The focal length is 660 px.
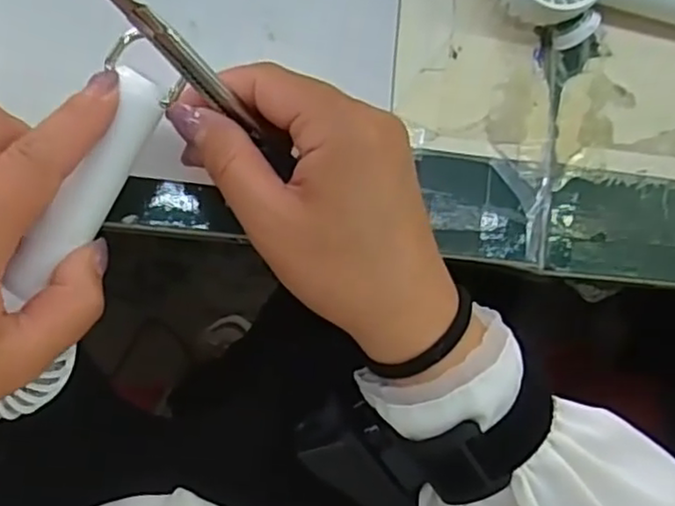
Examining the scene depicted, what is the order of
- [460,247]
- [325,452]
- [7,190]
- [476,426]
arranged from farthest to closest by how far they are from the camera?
[460,247] > [325,452] > [476,426] > [7,190]

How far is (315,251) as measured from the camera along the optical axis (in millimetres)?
234

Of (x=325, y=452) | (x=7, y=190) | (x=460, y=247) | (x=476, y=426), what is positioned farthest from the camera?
(x=460, y=247)

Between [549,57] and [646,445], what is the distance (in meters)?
0.188

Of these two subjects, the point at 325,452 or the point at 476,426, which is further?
the point at 325,452

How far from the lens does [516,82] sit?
0.337 m

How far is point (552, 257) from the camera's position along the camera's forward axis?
0.331 metres

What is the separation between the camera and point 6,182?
20.6cm

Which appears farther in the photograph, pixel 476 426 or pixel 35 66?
pixel 35 66

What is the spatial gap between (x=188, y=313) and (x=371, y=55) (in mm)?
791

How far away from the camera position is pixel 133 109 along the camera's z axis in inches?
9.66

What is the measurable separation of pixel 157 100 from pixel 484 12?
0.171 meters

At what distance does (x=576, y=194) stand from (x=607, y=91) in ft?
0.176

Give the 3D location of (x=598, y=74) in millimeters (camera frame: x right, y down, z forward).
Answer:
(128, -87, 346)

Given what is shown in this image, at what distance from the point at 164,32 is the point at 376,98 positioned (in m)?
0.120

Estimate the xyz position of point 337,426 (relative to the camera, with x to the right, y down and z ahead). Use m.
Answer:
(-0.001, 0.074, 0.278)

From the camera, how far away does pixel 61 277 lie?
24.2 cm

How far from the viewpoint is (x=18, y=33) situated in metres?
0.294

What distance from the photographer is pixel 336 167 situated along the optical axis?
0.228 m

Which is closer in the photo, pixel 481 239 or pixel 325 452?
pixel 325 452

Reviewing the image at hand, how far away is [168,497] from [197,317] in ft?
2.525

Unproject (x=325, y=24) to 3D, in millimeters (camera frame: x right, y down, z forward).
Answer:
(-7, -107, 324)

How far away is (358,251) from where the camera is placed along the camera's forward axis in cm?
23.3
